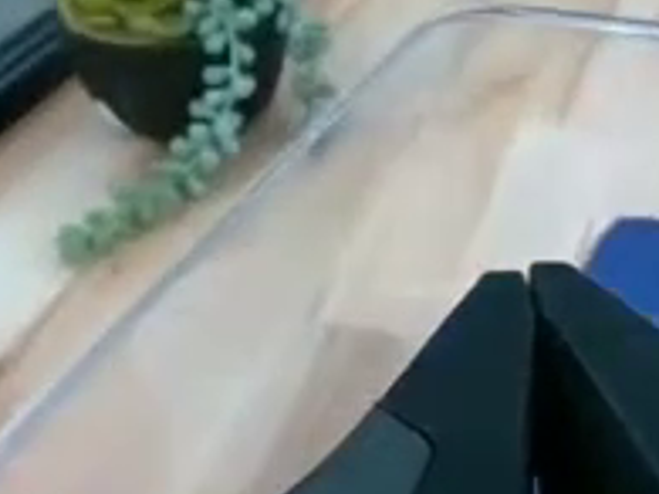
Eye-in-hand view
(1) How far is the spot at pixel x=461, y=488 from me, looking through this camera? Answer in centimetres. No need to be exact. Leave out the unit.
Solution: 6
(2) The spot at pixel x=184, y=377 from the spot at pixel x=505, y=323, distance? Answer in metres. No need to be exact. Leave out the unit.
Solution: 0.28
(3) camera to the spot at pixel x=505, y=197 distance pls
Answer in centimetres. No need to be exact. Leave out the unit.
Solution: 42
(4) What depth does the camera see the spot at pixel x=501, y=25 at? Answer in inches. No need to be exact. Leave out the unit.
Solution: 21
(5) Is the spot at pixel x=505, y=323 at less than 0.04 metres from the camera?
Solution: no
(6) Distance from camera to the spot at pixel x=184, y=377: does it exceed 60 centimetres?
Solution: no
